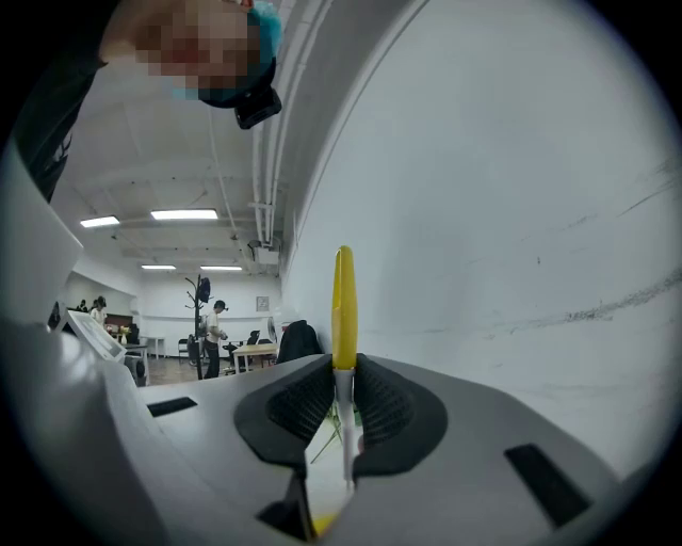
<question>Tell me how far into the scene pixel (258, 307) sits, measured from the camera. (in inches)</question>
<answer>200.4 inches</answer>
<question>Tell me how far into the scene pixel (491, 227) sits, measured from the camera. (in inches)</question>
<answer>7.8 inches</answer>
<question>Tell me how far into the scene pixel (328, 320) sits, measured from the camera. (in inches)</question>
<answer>35.7 inches</answer>
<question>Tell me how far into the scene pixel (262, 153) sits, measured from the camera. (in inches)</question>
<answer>60.0 inches</answer>
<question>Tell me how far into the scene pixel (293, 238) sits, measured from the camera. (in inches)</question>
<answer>99.1 inches</answer>
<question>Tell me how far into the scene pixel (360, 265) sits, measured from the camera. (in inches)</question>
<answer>23.1 inches</answer>
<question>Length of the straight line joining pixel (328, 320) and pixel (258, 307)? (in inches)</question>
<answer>202.0 inches</answer>
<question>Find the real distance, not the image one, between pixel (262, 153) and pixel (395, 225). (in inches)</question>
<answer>79.7 inches</answer>
